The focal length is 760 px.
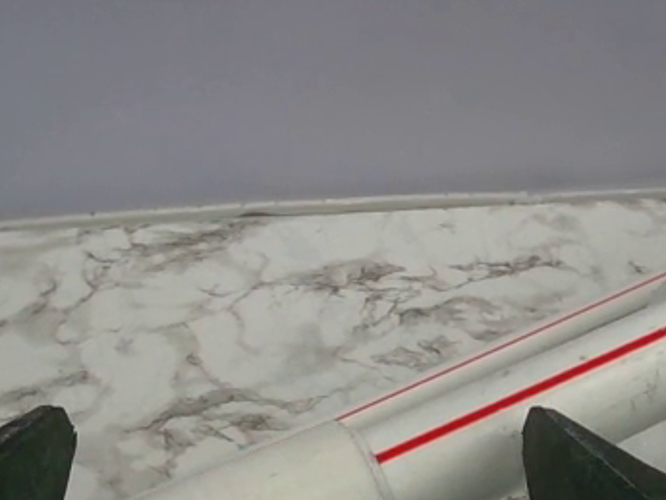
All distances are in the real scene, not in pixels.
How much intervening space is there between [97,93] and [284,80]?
15.5cm

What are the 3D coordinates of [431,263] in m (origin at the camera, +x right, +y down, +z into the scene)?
(0.089, 0.014, 0.688)

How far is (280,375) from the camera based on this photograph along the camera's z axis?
0.610 metres

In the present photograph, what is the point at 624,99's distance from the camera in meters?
0.678

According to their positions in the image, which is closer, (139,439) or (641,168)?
(139,439)

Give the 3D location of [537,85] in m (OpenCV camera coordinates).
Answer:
(0.174, -0.138, 0.661)

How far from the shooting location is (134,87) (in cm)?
63.7

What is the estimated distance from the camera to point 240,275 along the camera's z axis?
68.0 cm

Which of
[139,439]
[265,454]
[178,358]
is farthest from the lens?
[178,358]

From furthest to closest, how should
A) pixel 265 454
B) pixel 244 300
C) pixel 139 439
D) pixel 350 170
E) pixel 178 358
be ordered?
pixel 350 170 → pixel 244 300 → pixel 178 358 → pixel 139 439 → pixel 265 454

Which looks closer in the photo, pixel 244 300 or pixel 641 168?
pixel 244 300

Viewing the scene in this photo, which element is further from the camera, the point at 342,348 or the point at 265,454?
the point at 342,348

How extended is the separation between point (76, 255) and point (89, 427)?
0.595ft

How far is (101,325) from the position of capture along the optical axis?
645 millimetres

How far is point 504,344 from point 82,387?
1.141 feet

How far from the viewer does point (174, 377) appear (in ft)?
1.998

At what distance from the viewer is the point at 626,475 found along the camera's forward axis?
3.97 inches

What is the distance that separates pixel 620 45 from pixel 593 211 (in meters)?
0.162

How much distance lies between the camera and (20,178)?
0.702 meters

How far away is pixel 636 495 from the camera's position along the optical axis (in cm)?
9.4

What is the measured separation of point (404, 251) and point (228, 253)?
16.1 cm

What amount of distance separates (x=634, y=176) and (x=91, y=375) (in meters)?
0.540

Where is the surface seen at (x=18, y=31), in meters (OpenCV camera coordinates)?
(-0.239, -0.164, 0.590)
